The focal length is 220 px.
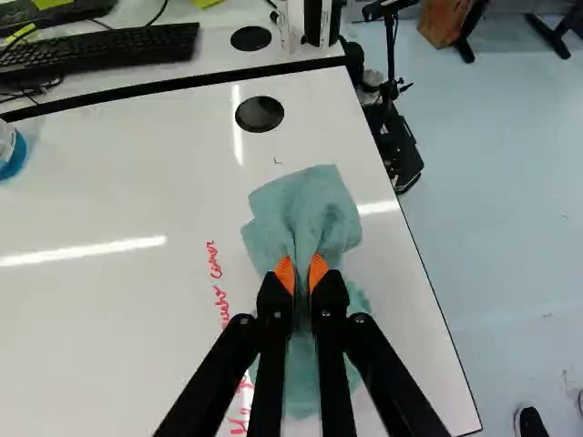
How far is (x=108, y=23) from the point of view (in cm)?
50.6

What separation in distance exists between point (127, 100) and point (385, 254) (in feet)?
1.805

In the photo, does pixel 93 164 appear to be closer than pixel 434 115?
Yes

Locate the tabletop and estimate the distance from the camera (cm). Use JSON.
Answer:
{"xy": [110, 338], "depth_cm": 26.6}

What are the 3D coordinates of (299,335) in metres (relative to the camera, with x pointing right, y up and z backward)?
(0.000, -0.071, -0.143)

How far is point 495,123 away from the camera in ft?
4.470

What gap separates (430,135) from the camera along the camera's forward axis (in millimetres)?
1333

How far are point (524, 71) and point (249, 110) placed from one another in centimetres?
229.6

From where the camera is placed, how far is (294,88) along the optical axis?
42.2 cm

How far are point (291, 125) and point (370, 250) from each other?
0.259 meters

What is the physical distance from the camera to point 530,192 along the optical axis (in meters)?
1.184

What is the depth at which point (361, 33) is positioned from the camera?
1713 mm

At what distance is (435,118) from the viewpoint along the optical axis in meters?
1.379

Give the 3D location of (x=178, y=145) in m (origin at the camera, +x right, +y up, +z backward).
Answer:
(-0.210, 0.142, -0.378)

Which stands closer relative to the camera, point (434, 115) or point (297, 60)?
point (297, 60)

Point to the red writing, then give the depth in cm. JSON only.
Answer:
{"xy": [222, 306], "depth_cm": 28.1}

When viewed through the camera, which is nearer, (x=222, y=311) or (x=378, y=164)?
(x=222, y=311)

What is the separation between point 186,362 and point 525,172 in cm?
180.6

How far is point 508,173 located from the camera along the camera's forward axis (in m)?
1.229
